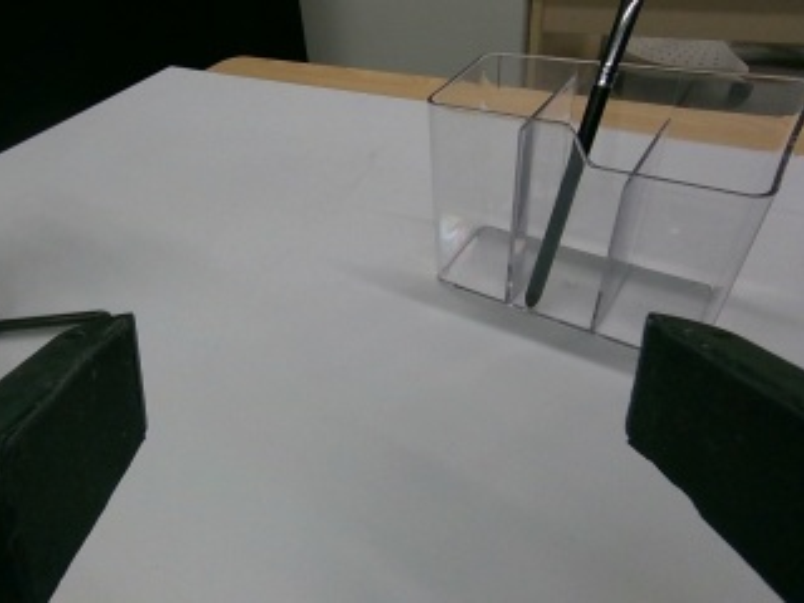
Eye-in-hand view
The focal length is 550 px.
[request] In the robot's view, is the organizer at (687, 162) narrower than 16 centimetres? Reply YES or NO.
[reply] YES
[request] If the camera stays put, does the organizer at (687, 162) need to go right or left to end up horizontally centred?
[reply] left
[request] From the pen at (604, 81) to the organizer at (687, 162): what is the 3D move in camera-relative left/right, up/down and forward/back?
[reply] 4.0 centimetres right, 3.1 centimetres down, 0.8 centimetres forward
